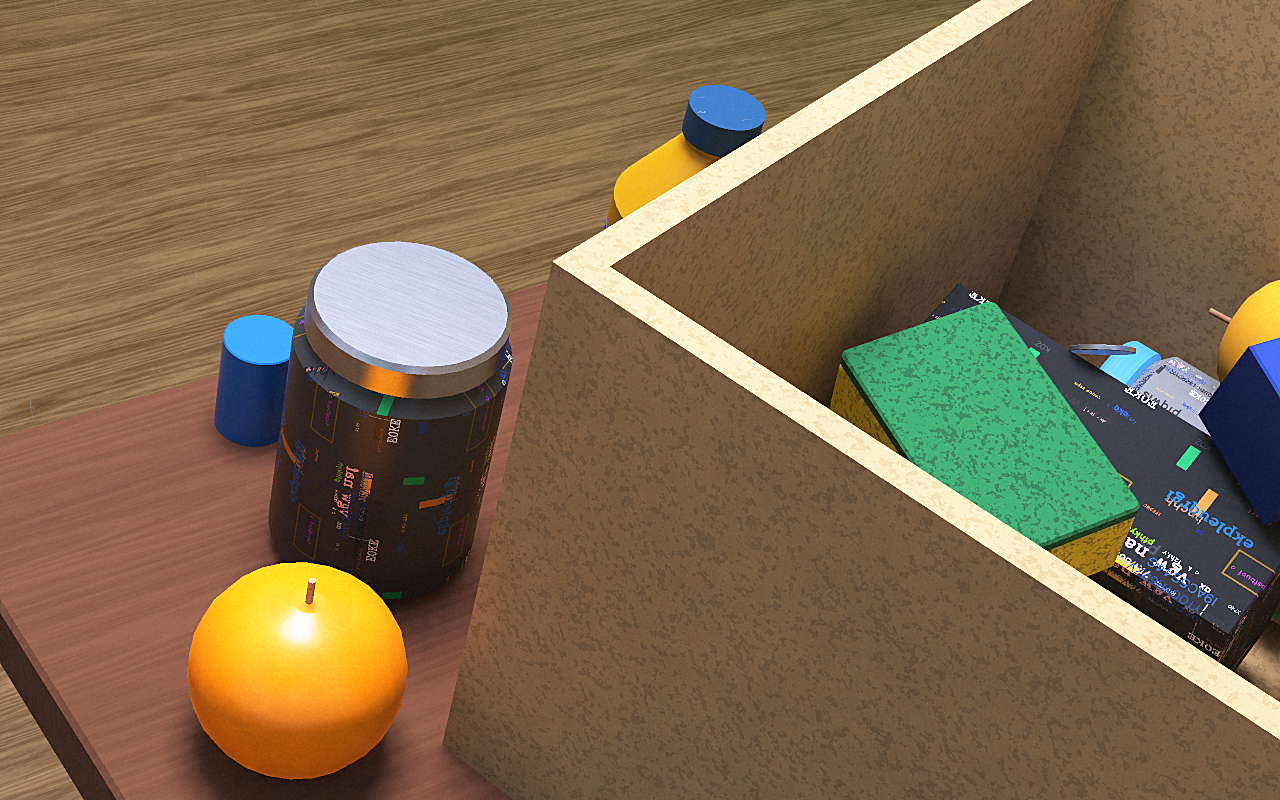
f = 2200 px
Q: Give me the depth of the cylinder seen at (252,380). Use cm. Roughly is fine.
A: 85 cm.
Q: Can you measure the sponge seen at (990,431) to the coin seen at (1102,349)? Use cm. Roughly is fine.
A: 8 cm.
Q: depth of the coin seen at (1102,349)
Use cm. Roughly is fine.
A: 82 cm.
